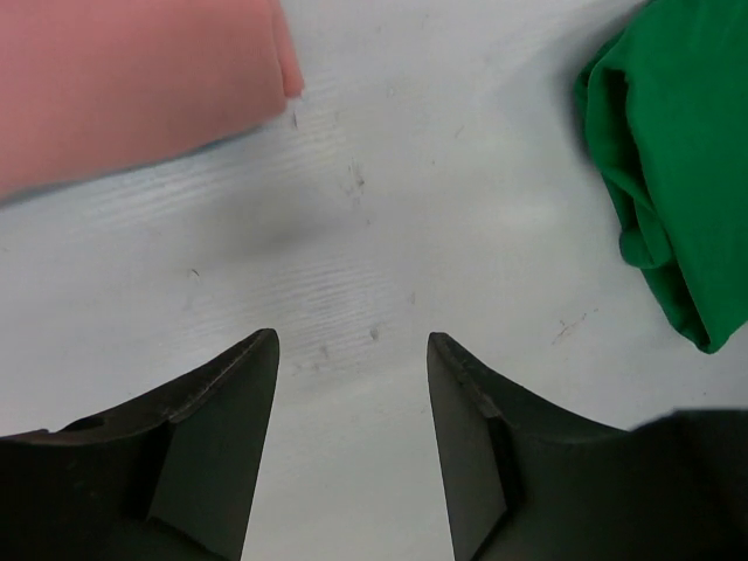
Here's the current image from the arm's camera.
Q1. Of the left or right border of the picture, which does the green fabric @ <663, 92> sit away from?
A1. Left.

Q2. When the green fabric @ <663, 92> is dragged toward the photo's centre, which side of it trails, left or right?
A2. Right.

